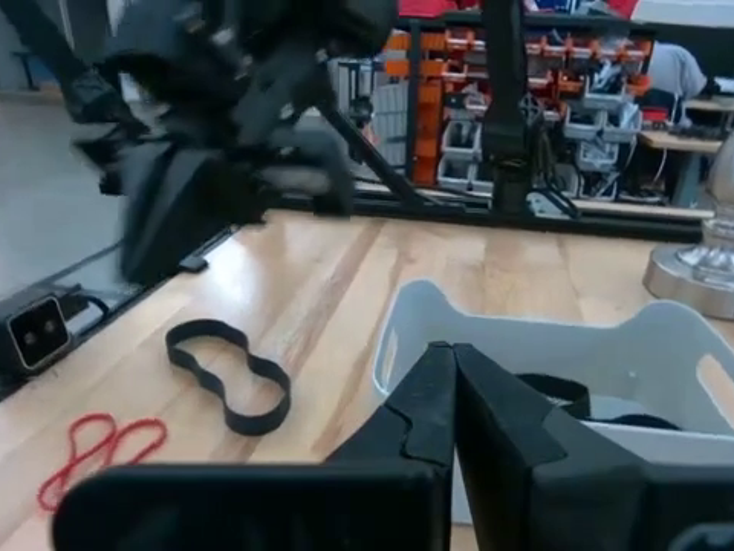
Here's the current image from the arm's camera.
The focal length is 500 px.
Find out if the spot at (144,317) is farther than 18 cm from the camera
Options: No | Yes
Yes
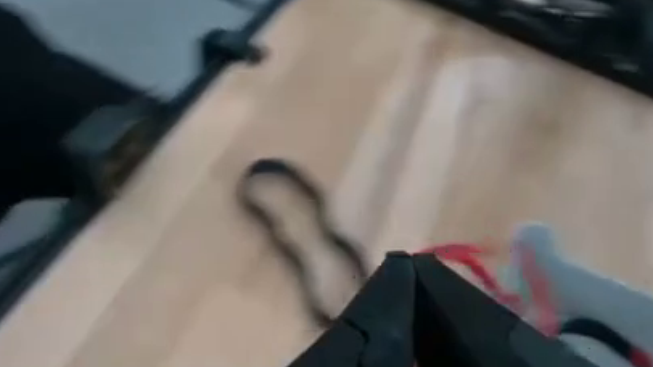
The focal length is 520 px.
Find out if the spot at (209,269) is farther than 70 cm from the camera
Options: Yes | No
No
